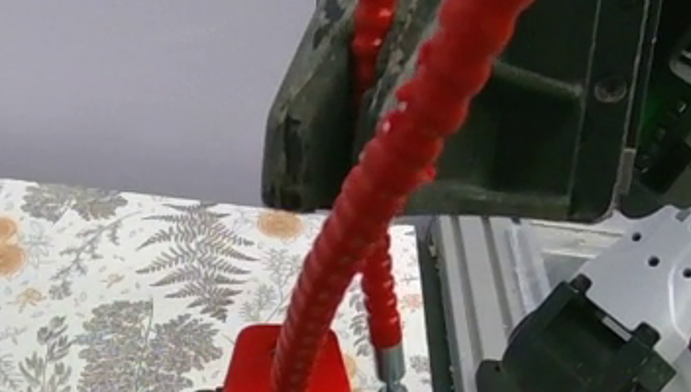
- I wonder if the spot at (591, 140) is further away from the camera than the spot at (405, 253).
- no
- what depth is the spot at (110, 236) at
Tell me briefly.
- Looks like 705 millimeters.
- What's farther from the viewpoint: the spot at (544, 118) or the spot at (256, 347)? Answer in a sentence.
- The spot at (544, 118) lies farther out.
- What's the as-the-crow-flies distance from the spot at (591, 140) to the spot at (256, 347)? Answer in a sentence.
- It's about 82 millimeters.
- distance camera the spot at (285, 361)
Tell me briefly.
- 106 millimeters from the camera.
- Estimate the camera's range to the spot at (87, 355). Tell me briefly.
- Somewhere near 588 millimeters.
- Report the point-to-point distance between the spot at (110, 236) and the spot at (405, 253). Tell me briefly.
- Straight line: 254 millimeters.
- how far is it the spot at (544, 118) to the spot at (285, 361)
Tell me briefly.
- About 83 millimeters.
